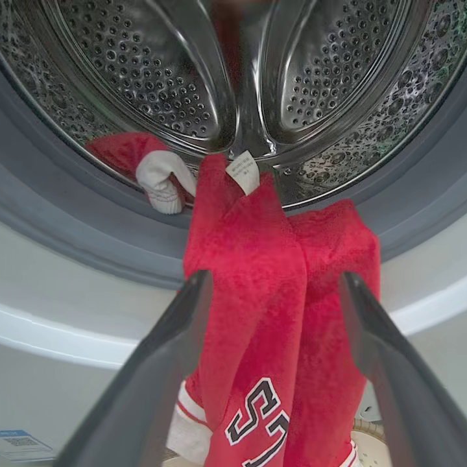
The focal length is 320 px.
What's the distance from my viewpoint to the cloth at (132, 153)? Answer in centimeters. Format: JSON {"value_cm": 22}
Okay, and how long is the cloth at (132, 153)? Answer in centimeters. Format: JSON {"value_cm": 7}
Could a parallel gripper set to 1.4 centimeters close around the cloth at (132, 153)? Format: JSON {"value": false}
